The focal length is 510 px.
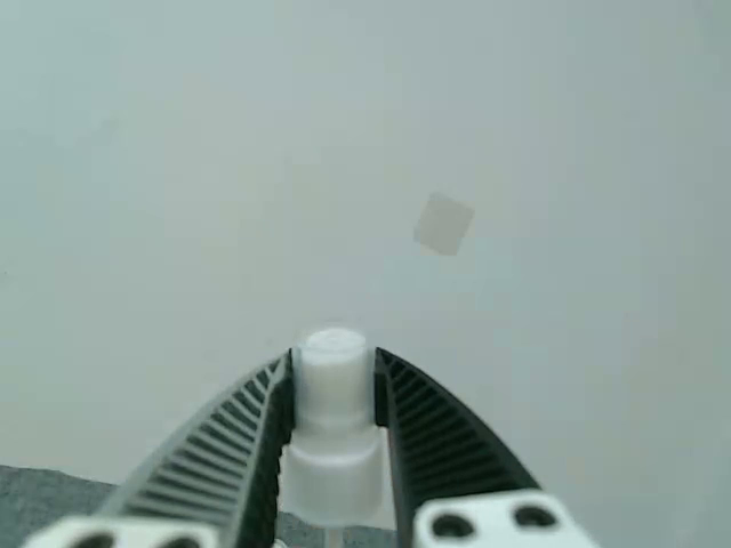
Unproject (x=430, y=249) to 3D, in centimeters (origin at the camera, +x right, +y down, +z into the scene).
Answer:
(7.6, -3.6, 60.5)

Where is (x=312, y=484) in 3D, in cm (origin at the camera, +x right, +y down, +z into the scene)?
(-1.3, 5.1, 12.9)

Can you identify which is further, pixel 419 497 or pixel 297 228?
pixel 297 228

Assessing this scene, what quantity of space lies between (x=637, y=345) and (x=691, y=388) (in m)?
0.106

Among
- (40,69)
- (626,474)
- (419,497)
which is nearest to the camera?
(419,497)

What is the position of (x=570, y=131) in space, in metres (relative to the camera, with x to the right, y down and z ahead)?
(0.226, -0.164, 0.570)

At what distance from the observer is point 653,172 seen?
590 millimetres

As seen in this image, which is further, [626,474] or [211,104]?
[626,474]

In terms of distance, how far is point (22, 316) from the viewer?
1.773ft

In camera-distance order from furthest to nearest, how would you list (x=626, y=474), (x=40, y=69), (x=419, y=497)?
(x=626, y=474) → (x=40, y=69) → (x=419, y=497)

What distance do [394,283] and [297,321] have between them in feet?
0.401

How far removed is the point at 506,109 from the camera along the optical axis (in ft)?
1.830

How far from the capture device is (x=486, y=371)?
2.168ft

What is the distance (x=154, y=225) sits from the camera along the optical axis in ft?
1.757

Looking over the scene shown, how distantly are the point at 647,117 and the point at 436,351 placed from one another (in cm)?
35.5

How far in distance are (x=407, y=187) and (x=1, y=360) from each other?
1.552ft

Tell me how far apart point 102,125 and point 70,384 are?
28.1cm

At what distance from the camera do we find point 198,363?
1.924 ft

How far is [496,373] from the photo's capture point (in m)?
0.663

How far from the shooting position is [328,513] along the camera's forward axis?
5.14 inches

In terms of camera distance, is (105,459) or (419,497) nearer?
(419,497)

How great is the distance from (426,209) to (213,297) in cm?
26.1

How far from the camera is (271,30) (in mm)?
506
